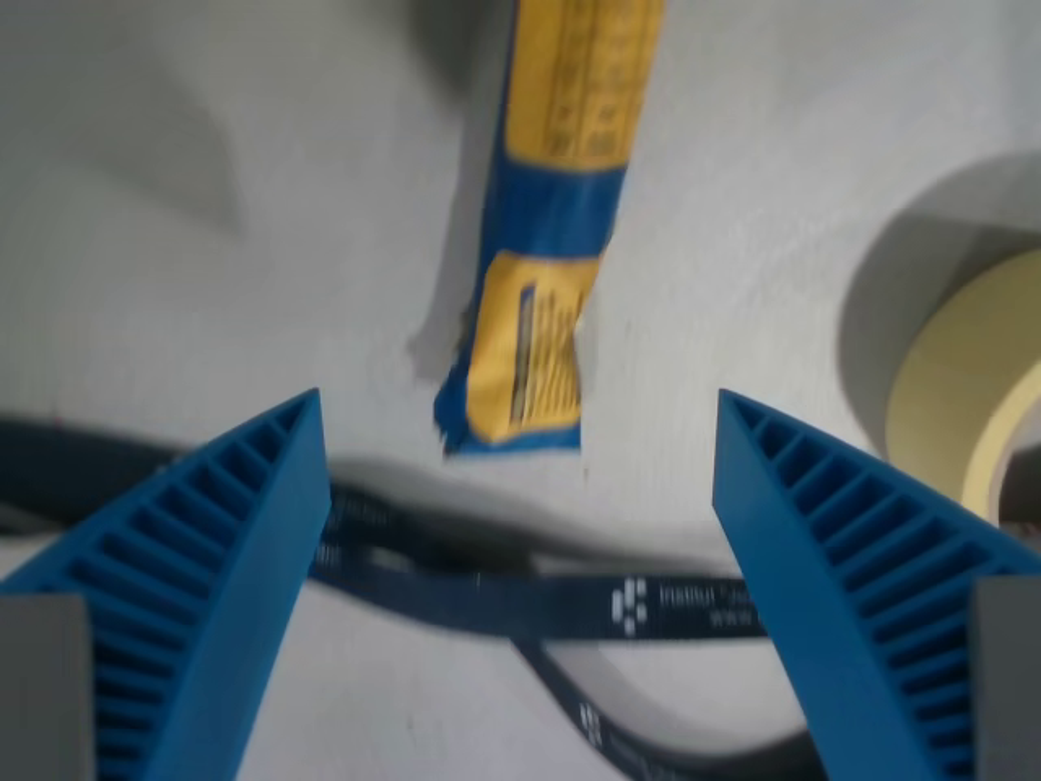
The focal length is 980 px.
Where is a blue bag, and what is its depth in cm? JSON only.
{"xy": [545, 244], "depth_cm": 22.7}
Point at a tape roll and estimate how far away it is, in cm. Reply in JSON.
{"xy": [970, 415], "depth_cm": 24.0}
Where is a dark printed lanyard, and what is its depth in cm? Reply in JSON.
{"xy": [553, 601], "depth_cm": 28.6}
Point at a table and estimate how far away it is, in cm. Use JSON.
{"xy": [212, 196], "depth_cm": 25.5}
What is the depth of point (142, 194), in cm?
25.4
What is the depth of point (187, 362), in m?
0.272
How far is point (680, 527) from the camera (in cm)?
29.7
